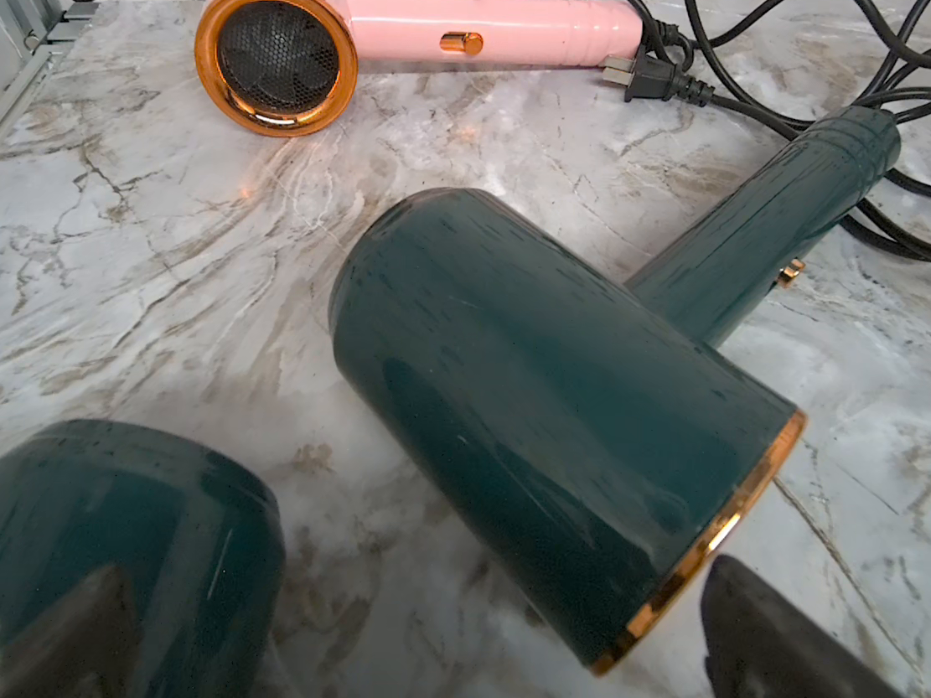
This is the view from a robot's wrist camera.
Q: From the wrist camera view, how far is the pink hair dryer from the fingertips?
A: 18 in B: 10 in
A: B: 10 in
